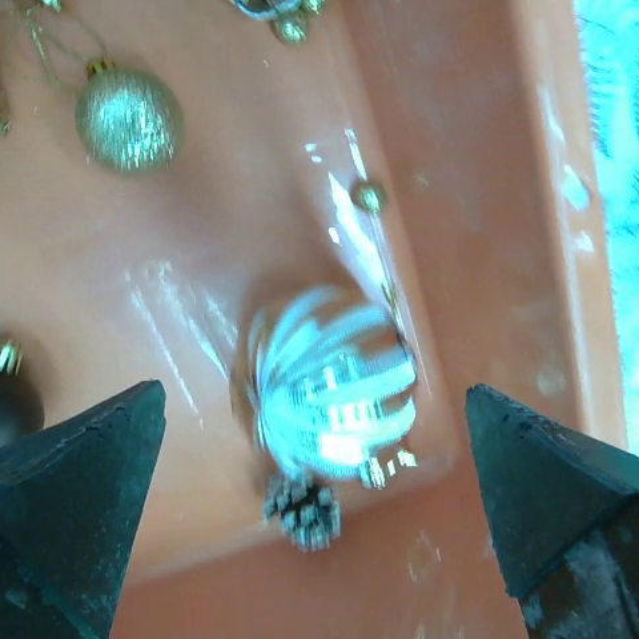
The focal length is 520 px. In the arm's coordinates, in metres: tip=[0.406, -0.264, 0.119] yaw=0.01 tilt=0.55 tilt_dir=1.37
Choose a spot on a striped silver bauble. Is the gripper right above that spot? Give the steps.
Striped silver bauble: at (332, 388)
Going straight down, the gripper lands at: (302, 353)
Gap right in the image ≈ 0.009 m
Gap up in the image ≈ -0.009 m
Image right, in the arm's axes = (cos(yaw), sin(yaw)) = (cos(0.01), sin(0.01)) = (1.000, 0.010)
Image up, in the arm's axes = (-sin(yaw), cos(yaw)) = (-0.010, 1.000)
Move = gap right · image right + gap up · image up = 0.009 · (1.000, 0.010) + (-0.009) · (-0.010, 1.000) = (0.009, -0.009) m
Goal = tip + move = (0.406, -0.264) + (0.009, -0.009) = (0.415, -0.273) m
Distance to move = √(0.009² + (-0.009)²) = 0.013 m
Lined up (within 0.02 m)? 0.013 < 0.02, so yes
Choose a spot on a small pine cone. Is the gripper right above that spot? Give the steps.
Small pine cone: at (304, 513)
Going straight down, the gripper lands at: (302, 353)
Gap right in the image ≈ 0.005 m
Gap up in the image ≈ -0.097 m
Image right, in the arm's axes = (cos(yaw), sin(yaw)) = (cos(0.01), sin(0.01)) = (1.000, 0.010)
Image up, in the arm's axes = (-sin(yaw), cos(yaw)) = (-0.010, 1.000)
Move = gap right · image right + gap up · image up = 0.005 · (1.000, 0.010) + (-0.097) · (-0.010, 1.000) = (0.006, -0.097) m
Goal = tip + move = (0.406, -0.264) + (0.006, -0.097) = (0.412, -0.361) m
Distance to move = √(0.006² + (-0.097)²) = 0.097 m
Lined up (within 0.02 m)? 0.097 ≥ 0.02, so no
